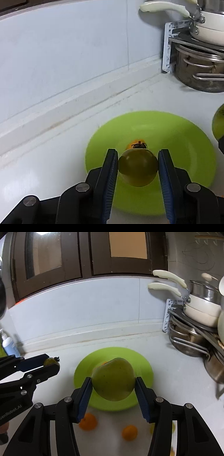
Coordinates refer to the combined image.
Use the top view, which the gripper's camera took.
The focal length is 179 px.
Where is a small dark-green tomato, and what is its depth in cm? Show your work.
Pixel: (137, 167)
Endpoints: (122, 177), (152, 153)
Span in the image = sqrt((152 - 122)^2 + (177 - 153)^2) = 38 px
Physical span ≈ 2.6 cm
Depth = focal length * physical span / span in the image = 179 * 2.6 / 38 = 12.2 cm
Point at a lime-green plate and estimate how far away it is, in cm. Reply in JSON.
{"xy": [186, 144], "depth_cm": 31.7}
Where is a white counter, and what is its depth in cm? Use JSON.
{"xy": [24, 173], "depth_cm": 26.3}
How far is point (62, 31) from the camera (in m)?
0.304
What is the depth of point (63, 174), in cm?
27.2
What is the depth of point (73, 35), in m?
0.326
